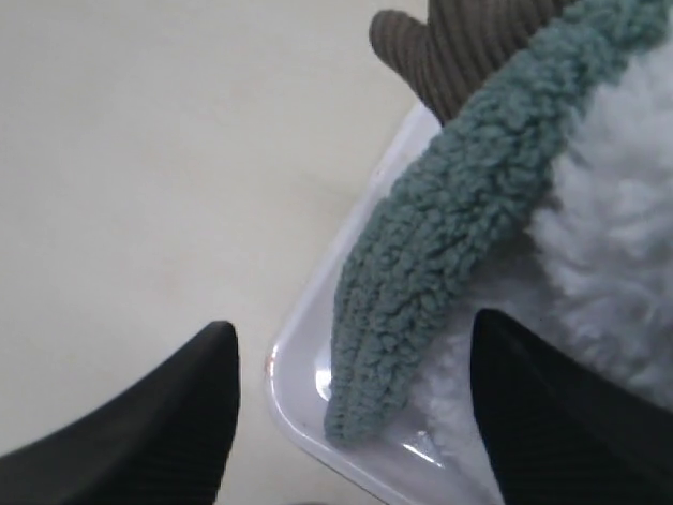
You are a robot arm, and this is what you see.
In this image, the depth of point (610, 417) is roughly 2.9 in.
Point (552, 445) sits 3.2 in from the camera.
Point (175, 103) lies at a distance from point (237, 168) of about 2.7 in.
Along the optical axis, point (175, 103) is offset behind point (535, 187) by 8.4 in.
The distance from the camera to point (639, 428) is 2.7 in.
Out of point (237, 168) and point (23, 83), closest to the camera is point (237, 168).
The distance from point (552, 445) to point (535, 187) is 1.9 in.
